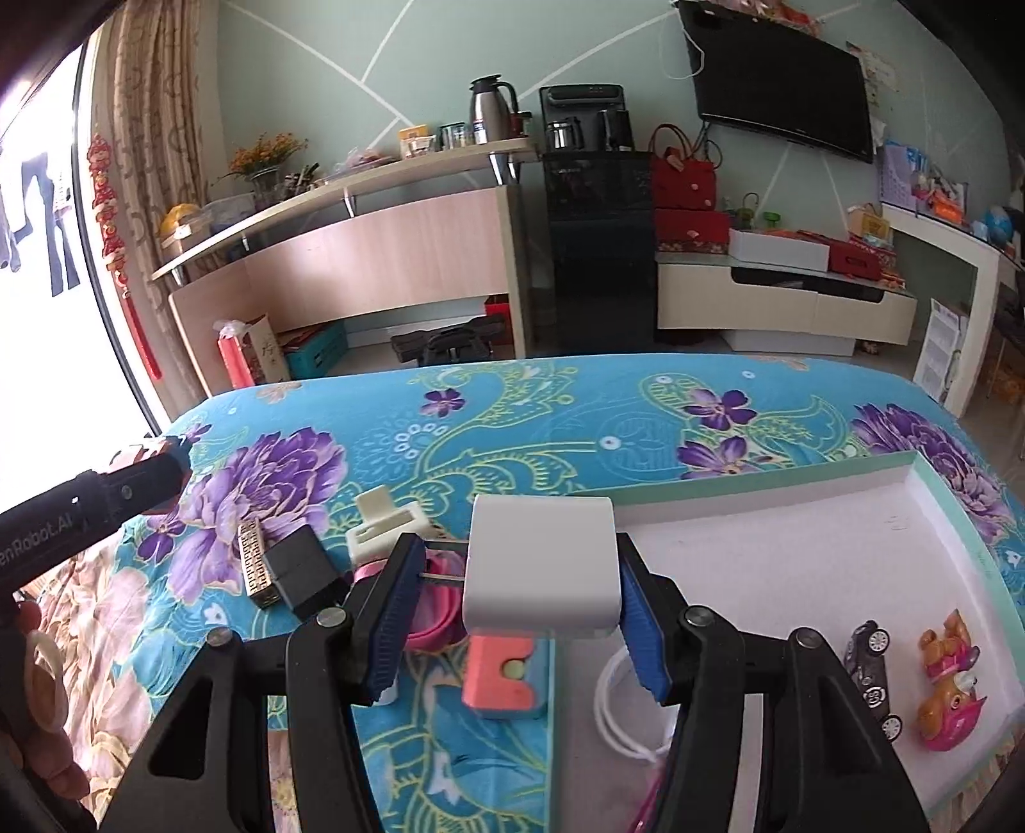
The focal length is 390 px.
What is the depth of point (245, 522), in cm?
25.0
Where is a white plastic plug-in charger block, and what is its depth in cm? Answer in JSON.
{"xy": [542, 562], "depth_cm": 10.1}
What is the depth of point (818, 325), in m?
1.093
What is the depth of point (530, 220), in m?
1.254
